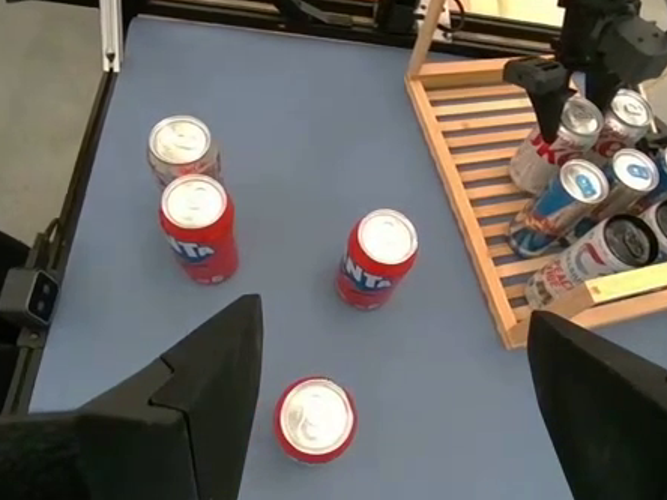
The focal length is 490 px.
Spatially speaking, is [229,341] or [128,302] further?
[128,302]

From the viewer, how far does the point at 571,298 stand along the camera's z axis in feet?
1.34

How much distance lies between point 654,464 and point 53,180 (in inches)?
62.45

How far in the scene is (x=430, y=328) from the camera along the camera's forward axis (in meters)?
0.53

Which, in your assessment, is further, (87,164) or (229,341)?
(87,164)

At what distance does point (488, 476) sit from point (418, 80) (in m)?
0.49

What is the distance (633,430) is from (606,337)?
55.3cm

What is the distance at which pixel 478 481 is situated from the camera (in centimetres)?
47.2

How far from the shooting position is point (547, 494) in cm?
47.4

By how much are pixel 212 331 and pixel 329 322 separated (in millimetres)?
445

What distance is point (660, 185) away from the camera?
1.672 feet

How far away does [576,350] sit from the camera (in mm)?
91

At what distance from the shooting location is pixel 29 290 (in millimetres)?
451

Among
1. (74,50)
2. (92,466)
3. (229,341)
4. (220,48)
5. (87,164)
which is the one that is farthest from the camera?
(74,50)

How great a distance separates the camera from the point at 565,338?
94 millimetres

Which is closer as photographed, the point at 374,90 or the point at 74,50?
the point at 374,90

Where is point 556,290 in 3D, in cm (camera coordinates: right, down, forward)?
(23.5, 4.3, 50.4)

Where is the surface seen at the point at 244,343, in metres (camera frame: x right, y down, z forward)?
(-0.014, 0.015, 0.078)

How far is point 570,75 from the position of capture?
0.48m

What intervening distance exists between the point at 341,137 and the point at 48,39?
1451mm

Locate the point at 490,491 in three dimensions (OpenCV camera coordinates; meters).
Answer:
(0.153, 0.235, 0.469)

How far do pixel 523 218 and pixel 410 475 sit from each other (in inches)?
11.68

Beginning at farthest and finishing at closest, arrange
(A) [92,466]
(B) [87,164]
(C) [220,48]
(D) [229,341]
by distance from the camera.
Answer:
(C) [220,48], (B) [87,164], (D) [229,341], (A) [92,466]
